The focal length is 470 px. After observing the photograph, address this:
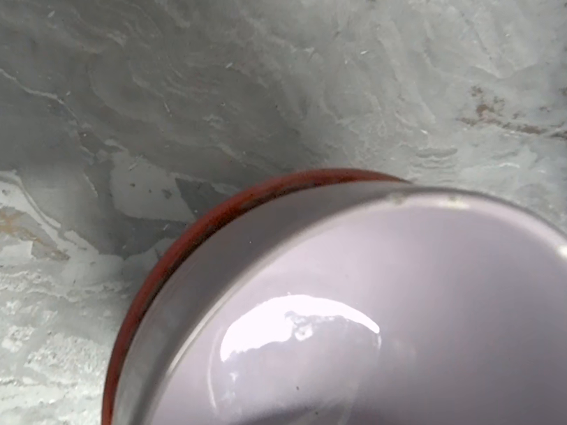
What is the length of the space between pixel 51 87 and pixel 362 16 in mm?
117

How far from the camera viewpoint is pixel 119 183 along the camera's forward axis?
0.521ft

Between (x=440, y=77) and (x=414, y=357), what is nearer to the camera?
(x=414, y=357)

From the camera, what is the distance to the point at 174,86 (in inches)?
6.48

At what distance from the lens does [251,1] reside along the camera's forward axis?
17.4cm

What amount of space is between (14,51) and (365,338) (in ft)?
0.47

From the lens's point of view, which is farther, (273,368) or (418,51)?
(418,51)

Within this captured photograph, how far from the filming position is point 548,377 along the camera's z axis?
136 mm

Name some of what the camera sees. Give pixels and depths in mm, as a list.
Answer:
- lavender bowl (377,398): 156 mm

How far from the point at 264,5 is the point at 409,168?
81mm

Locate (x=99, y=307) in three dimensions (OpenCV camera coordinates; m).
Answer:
(-0.066, 0.032, 0.159)

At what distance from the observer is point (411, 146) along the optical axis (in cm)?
20.4

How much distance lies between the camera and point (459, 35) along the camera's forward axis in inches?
8.21

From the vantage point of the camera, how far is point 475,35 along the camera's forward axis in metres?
0.21

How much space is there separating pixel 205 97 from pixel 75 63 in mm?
48

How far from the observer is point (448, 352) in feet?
0.48

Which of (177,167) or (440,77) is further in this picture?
(440,77)

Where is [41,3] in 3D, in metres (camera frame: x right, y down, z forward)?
(-0.081, -0.067, 0.143)
